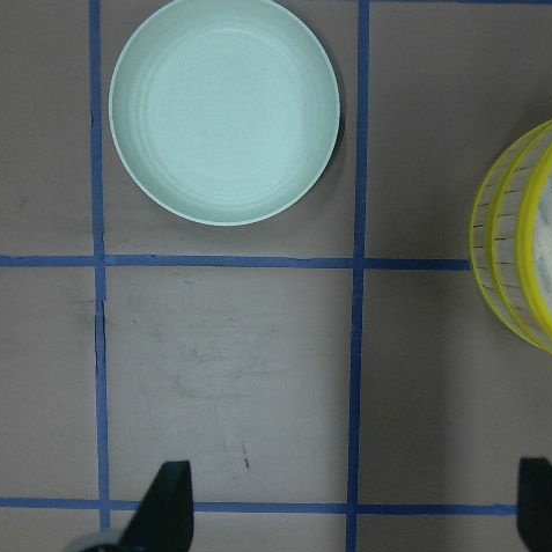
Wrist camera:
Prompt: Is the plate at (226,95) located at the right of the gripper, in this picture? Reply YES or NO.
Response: NO

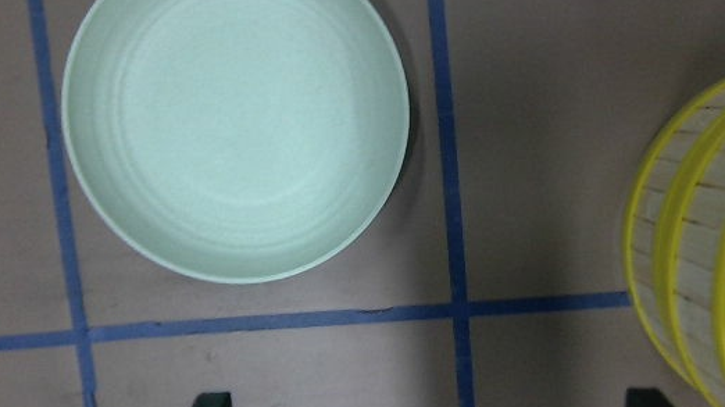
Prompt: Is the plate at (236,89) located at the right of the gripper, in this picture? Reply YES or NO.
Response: NO

